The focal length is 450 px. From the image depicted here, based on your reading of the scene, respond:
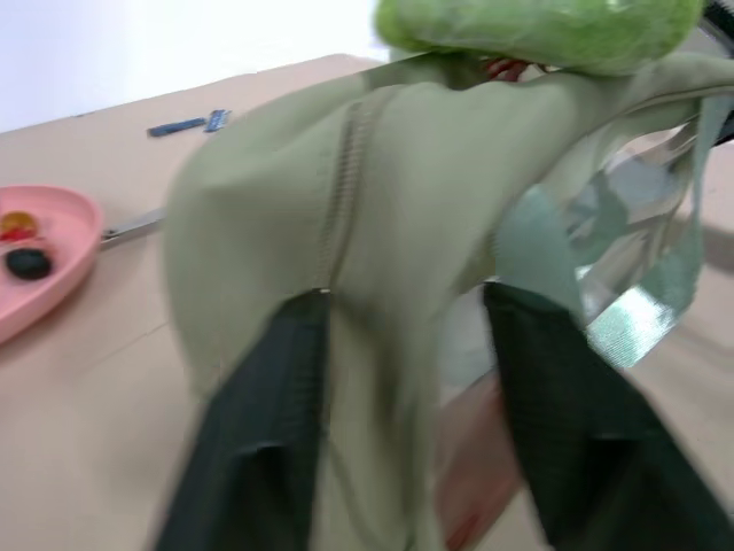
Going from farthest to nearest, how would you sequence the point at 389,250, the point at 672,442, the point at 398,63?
the point at 398,63 > the point at 389,250 > the point at 672,442

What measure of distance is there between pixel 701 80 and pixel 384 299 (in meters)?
0.13

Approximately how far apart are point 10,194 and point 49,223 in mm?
43

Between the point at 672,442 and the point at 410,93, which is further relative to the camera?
the point at 410,93

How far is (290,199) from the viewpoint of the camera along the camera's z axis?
9.8 cm

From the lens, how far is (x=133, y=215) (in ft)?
1.14

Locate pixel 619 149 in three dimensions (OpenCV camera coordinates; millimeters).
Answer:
(82, -41, 147)

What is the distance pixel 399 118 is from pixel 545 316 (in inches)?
2.02

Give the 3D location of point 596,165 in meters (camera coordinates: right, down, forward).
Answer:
(0.072, -0.035, 0.143)

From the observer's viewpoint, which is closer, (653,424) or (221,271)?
(653,424)

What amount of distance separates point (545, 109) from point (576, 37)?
1.7 cm

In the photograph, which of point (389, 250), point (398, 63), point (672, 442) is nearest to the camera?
point (672, 442)

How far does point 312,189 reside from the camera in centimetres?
9.7

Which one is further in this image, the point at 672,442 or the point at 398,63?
the point at 398,63

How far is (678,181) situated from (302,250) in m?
0.14

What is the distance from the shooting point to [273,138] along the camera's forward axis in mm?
106

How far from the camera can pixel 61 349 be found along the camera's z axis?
0.24m

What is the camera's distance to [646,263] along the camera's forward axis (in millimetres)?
168

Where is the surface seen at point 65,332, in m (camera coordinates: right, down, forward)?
(-0.173, 0.033, 0.251)

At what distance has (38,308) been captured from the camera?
242 mm

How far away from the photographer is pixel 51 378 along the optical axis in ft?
0.74

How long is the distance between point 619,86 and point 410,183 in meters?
0.07

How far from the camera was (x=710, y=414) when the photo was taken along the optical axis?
0.23 metres
